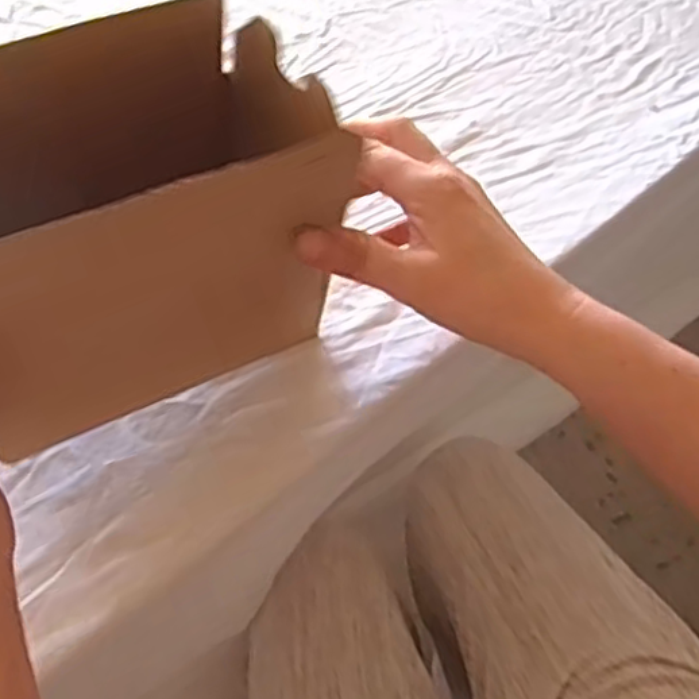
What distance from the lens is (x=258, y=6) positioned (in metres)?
0.695

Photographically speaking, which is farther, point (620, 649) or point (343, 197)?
point (620, 649)

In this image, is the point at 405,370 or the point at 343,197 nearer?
the point at 343,197

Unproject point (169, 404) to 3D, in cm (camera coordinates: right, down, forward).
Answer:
(-10.6, 3.1, 49.0)

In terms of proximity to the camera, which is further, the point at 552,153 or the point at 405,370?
the point at 552,153

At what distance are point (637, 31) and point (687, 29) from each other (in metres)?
0.039

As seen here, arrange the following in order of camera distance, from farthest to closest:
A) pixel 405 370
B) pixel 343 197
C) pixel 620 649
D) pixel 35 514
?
1. pixel 620 649
2. pixel 405 370
3. pixel 35 514
4. pixel 343 197

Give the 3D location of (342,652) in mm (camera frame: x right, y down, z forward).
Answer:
(-6, 208, 604)

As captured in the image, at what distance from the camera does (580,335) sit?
0.365 meters

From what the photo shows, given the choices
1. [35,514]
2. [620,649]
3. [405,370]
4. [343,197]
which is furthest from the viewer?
[620,649]

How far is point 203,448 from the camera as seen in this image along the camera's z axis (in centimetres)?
47.1

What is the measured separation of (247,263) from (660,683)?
37.3 cm

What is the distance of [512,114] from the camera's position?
0.612 metres

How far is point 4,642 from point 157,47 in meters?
0.275

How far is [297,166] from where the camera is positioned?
37.5 cm

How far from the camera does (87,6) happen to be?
2.328 ft

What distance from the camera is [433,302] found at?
376 millimetres

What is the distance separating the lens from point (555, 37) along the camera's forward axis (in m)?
0.659

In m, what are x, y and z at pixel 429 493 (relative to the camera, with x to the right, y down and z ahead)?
(0.065, 0.115, 0.703)

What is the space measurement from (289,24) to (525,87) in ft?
0.667

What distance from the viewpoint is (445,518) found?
681mm

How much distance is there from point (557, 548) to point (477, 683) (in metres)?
0.111

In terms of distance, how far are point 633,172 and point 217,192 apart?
316 mm
